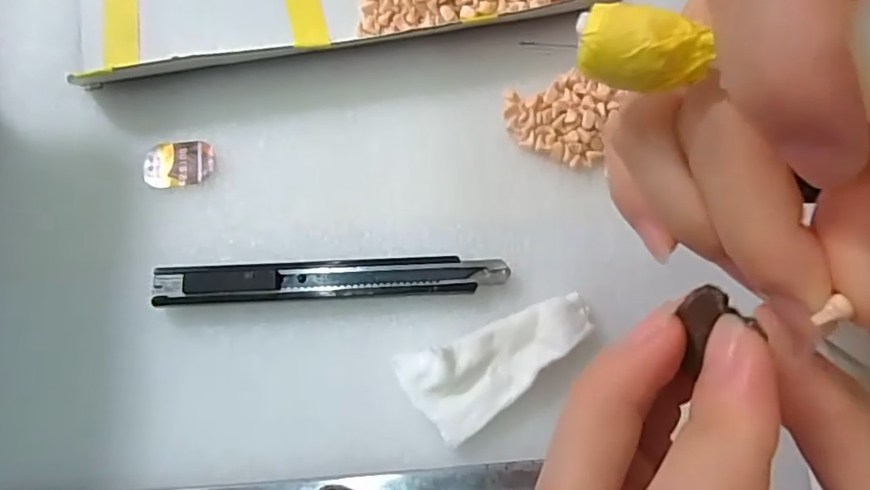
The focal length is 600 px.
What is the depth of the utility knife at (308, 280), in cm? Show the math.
Opposite edges: (152, 286), (510, 271)
Real size across the view ≈ 14.0 cm
Apparent size = √((510 - 152)² + (286 - 271)²) = 358 px
Depth = focal length · real size / apparent size = 600 · 14.0 / 358 = 23.5 cm
